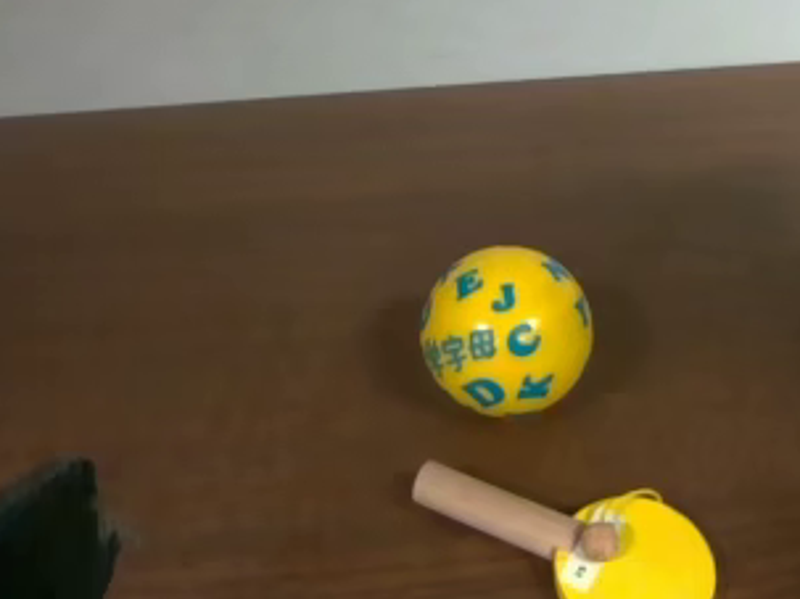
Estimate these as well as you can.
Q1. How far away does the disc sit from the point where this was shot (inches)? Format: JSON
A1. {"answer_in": 10.1}

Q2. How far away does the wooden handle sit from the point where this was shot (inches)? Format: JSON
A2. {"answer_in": 10.8}

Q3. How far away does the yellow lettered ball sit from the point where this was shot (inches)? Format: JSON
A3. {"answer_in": 11.9}

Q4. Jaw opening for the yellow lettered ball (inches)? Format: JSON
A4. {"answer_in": 2.5}

